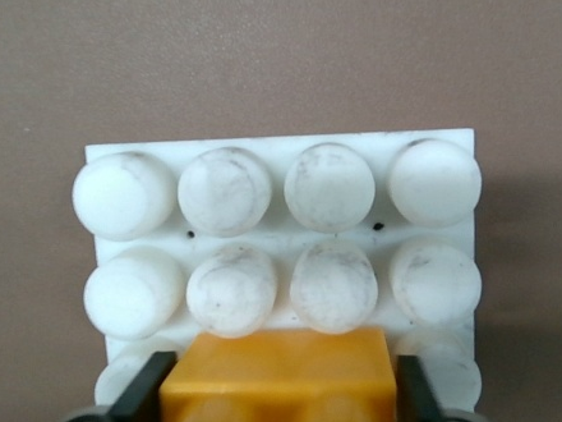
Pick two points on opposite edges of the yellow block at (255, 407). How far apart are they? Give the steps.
Actual size ≈ 6.0 cm
Edges: (161, 407), (395, 407)
Size in pixels = 395 - 161 = 234 px
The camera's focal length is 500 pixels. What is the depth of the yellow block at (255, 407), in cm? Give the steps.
Distance = focal length · actual size / size in pixels = 500 · 6.0 / 234 = 12.8 cm
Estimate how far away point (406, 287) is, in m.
0.146
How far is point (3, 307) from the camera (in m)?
0.173
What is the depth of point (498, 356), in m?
0.174
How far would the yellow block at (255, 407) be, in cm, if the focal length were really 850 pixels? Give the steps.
Distance = focal length · actual size / size in pixels = 850 · 6.0 / 234 = 21.8 cm
